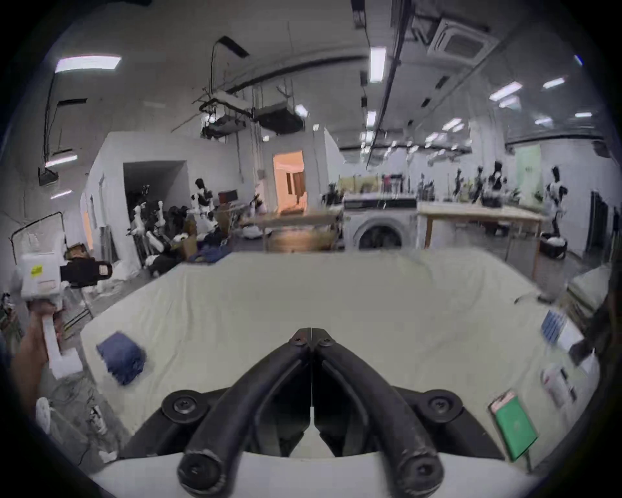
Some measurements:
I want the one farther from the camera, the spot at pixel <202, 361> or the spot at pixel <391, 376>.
the spot at pixel <202, 361>
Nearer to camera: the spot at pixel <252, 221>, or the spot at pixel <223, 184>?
the spot at pixel <252, 221>
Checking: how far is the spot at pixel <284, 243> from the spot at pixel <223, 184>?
approximately 15.1 ft
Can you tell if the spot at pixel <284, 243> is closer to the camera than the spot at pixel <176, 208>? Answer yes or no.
yes
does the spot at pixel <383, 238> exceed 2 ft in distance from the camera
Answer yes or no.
yes
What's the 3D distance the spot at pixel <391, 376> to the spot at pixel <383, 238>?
approximately 4.0 ft
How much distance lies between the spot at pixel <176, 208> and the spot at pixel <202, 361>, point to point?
approximately 16.2 ft
